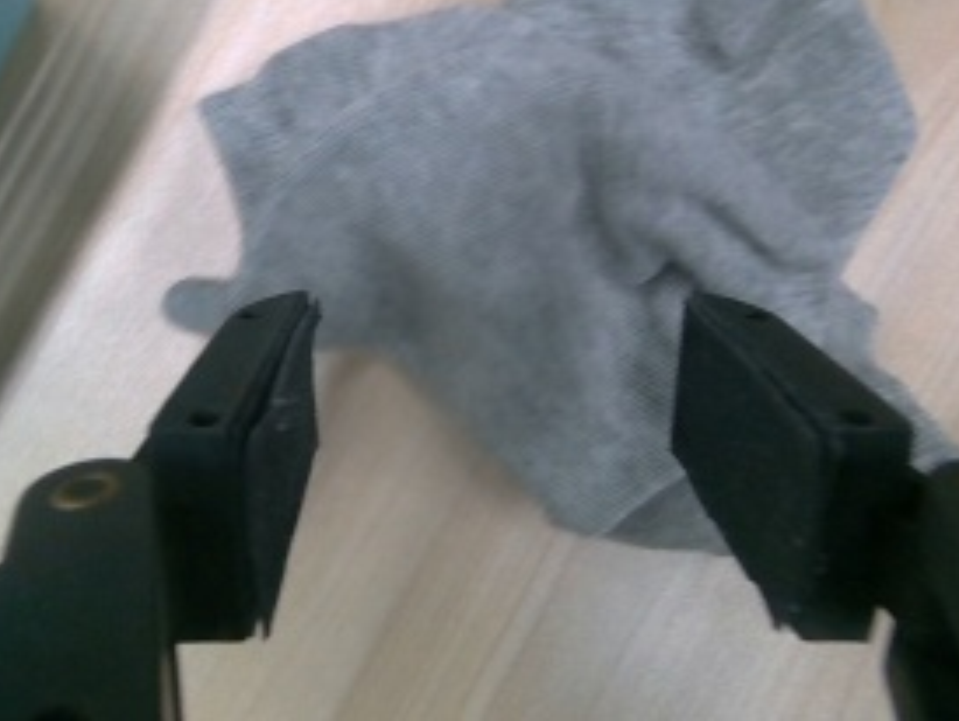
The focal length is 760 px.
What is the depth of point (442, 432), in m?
0.150
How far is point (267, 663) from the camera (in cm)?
14.7
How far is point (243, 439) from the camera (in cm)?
7.1
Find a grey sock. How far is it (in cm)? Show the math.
Location: (593, 215)
Edge pixels: (341, 346), (912, 115)
Size in the image = √((912 - 341)² + (346 - 115)²) = 616 px
True size ≈ 11.0 cm
Depth = focal length × true size / size in the image = 760 × 11.0 / 616 = 13.6 cm
